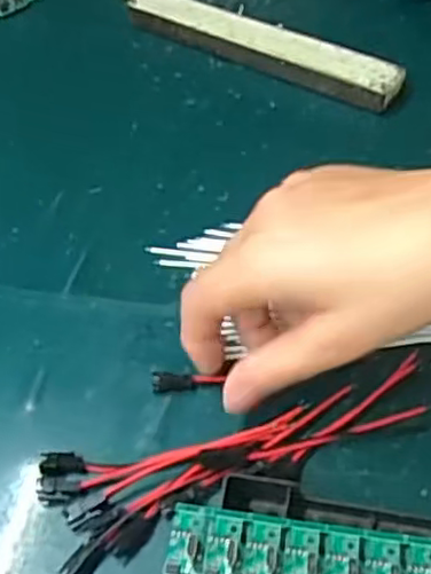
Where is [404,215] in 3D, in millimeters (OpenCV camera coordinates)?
(67, -25, 268)

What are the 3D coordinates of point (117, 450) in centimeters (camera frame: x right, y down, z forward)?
(-4.3, 7.1, 32.1)

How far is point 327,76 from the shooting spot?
0.461m

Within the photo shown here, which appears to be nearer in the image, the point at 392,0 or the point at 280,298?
the point at 280,298

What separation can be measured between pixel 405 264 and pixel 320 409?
3.63 inches

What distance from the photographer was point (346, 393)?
33.6cm

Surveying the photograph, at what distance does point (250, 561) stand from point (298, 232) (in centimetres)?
12.1

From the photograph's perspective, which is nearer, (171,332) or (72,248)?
(171,332)

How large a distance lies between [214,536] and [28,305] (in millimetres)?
163

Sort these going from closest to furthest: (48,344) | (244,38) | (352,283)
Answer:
(352,283) → (48,344) → (244,38)

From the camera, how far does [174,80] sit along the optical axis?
491 millimetres

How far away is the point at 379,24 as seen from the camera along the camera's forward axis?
51.8 centimetres

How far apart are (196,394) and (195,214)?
11.3 centimetres

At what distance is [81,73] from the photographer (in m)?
0.494

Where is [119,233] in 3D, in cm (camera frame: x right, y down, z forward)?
(-5.3, -3.0, 40.4)

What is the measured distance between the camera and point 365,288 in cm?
27.0

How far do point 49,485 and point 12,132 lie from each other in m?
0.245

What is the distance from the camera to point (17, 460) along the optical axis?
31.9 centimetres

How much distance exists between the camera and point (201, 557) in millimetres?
266

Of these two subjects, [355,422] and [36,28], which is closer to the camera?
[355,422]

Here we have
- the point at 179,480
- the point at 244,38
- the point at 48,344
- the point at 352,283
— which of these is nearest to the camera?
the point at 352,283

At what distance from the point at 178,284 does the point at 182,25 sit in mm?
216

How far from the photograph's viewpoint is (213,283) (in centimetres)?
29.2
